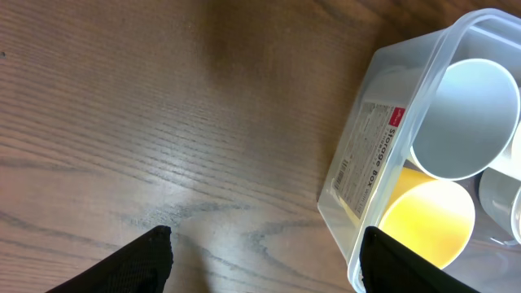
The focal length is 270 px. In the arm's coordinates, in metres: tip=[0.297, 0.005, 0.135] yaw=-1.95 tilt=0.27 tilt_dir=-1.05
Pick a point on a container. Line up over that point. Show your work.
Container: at (482, 36)
Where the gripper would land: (233, 144)
Gap right in the image ≈ 0.143 m
Gap up in the image ≈ 0.083 m
Image right, in the arm's axes = (cos(yaw), sin(yaw)) = (cos(-1.95), sin(-1.95)) = (-0.370, -0.929)
Image up, in the arm's axes = (-sin(yaw), cos(yaw)) = (0.929, -0.370)
Move = gap right × image right + gap up × image up = 0.143 × (-0.370, -0.929) + 0.083 × (0.929, -0.370) = (0.024, -0.164) m
Goal = tip + move = (0.297, 0.005) + (0.024, -0.164) = (0.321, -0.159) m
Distance to move = √(0.024² + (-0.164)²) = 0.166 m
Lined up before moving (within 0.02 m)? 0.166 ≥ 0.02, so no
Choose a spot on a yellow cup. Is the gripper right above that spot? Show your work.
Yellow cup: at (429, 215)
Where the gripper would land: (233, 144)
Gap right in the image ≈ 0.146 m
Gap up in the image ≈ -0.044 m
Image right, in the arm's axes = (cos(yaw), sin(yaw)) = (cos(-1.95), sin(-1.95)) = (-0.370, -0.929)
Image up, in the arm's axes = (-sin(yaw), cos(yaw)) = (0.929, -0.370)
Move = gap right × image right + gap up × image up = 0.146 × (-0.370, -0.929) + (-0.044) × (0.929, -0.370) = (-0.095, -0.119) m
Goal = tip + move = (0.297, 0.005) + (-0.095, -0.119) = (0.202, -0.114) m
Distance to move = √((-0.095)² + (-0.119)²) = 0.152 m
Lined up (within 0.02 m)? 0.152 ≥ 0.02, so no
